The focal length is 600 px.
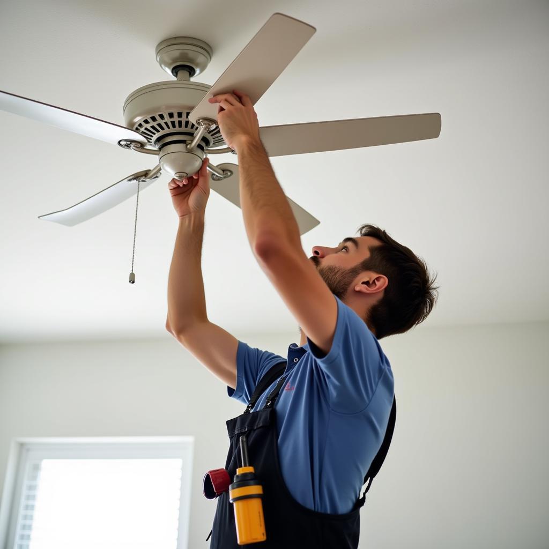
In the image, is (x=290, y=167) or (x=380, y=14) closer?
(x=380, y=14)

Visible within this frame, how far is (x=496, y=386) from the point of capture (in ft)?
11.1

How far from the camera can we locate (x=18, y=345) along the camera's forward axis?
3.91 m

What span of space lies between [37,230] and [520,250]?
204cm

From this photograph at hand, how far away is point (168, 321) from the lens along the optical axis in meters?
1.51

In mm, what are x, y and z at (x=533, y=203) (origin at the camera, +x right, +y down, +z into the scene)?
(965, -263, 2229)

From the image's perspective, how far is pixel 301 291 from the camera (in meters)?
0.94

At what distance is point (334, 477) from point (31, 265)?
2.13 meters

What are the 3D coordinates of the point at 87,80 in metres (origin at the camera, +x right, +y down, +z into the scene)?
(-0.51, -0.53, 1.62)

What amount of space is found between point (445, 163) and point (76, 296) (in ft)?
6.56

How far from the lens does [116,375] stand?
373cm

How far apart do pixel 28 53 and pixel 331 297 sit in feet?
3.55

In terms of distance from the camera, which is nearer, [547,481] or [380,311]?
[380,311]

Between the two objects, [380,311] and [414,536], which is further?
[414,536]

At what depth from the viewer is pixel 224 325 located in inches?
140

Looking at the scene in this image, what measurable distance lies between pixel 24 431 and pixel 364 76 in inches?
122

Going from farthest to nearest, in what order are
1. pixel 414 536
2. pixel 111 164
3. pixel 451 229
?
pixel 414 536 → pixel 451 229 → pixel 111 164

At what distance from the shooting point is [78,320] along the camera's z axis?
345 cm

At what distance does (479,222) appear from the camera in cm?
236

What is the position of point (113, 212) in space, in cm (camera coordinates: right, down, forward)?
(-62, -24, 231)

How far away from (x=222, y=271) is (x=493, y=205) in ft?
4.07

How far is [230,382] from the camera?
1.51m

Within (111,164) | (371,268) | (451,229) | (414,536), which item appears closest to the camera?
(371,268)
